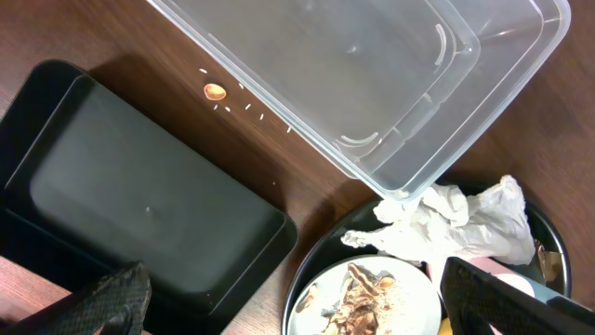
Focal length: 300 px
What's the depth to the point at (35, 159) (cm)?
29.4
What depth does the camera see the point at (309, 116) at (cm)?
31.0
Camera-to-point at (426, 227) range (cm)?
31.9
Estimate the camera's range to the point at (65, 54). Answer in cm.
27.8
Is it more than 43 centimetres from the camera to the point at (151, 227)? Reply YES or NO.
NO
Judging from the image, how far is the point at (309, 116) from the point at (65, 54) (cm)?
23.6
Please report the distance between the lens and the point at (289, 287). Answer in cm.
33.5
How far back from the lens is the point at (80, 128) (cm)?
29.2
